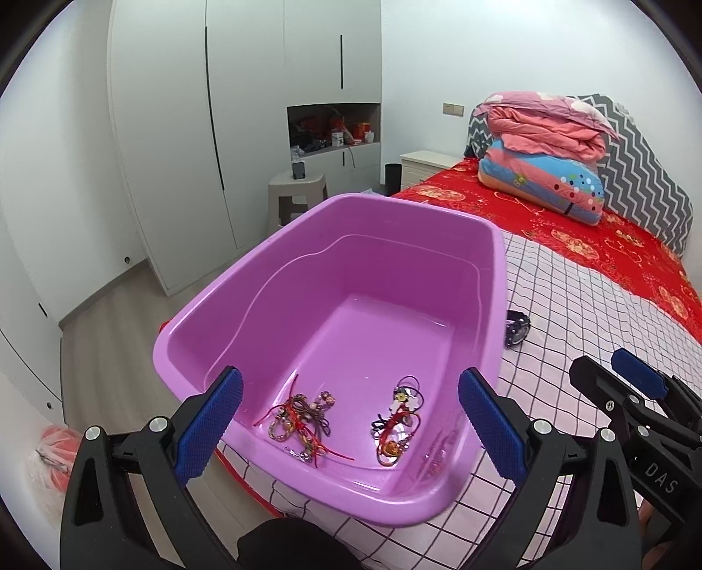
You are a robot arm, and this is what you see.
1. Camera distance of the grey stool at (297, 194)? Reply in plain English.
Roughly 1.27 m.
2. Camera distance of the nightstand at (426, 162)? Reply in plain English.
Roughly 1.63 m.
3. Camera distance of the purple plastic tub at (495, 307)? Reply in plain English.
Roughly 0.20 m.
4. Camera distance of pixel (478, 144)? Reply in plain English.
Roughly 1.48 m.
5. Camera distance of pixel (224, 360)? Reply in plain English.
Roughly 0.25 m.
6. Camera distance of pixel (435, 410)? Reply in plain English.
Roughly 0.30 m.
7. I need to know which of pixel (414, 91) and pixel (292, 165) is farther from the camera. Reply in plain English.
Farther: pixel (414, 91)
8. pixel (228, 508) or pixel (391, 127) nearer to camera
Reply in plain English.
Pixel (228, 508) sits closer.
